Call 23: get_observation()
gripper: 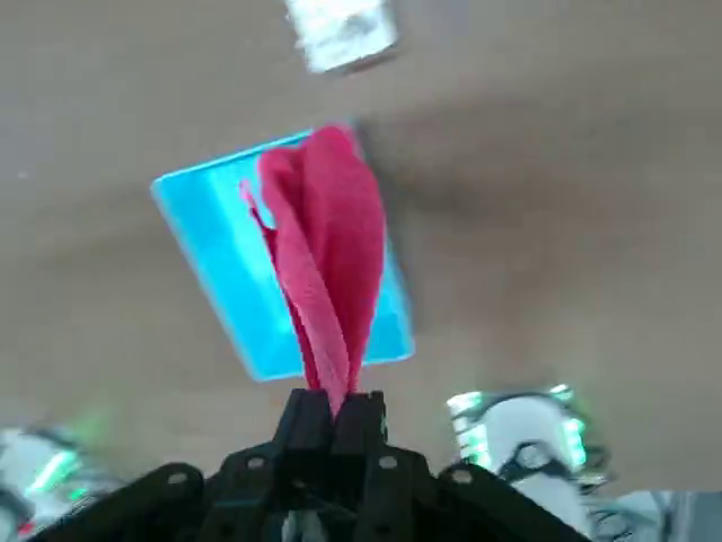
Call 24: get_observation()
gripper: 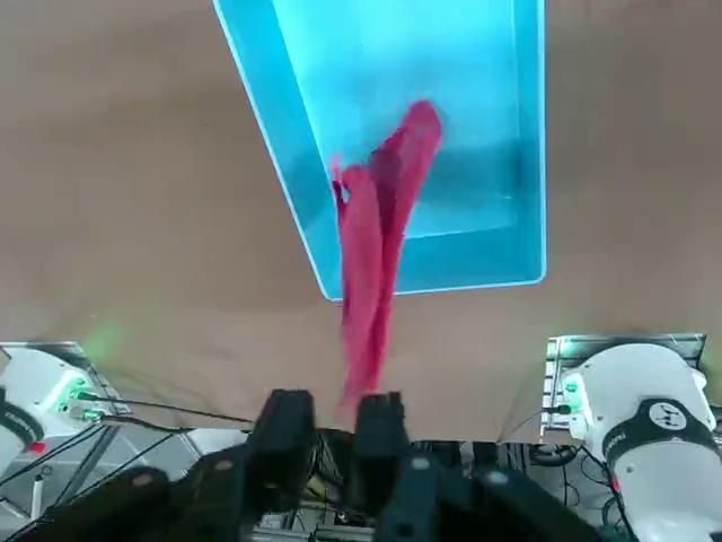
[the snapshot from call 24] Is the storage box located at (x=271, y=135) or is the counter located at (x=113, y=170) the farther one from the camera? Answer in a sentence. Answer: The counter is more distant.
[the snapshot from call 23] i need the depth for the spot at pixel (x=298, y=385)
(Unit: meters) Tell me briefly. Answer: Roughly 0.793 m from the viewpoint.
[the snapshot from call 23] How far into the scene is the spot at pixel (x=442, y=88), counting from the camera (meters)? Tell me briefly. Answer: Looks like 0.521 m.
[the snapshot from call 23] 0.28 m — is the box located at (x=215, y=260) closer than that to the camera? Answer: no
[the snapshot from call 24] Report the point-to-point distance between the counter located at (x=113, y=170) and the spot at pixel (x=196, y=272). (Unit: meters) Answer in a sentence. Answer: It comes to 0.179 m.
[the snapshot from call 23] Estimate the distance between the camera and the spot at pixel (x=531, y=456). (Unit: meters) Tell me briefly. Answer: Somewhere near 0.645 m.
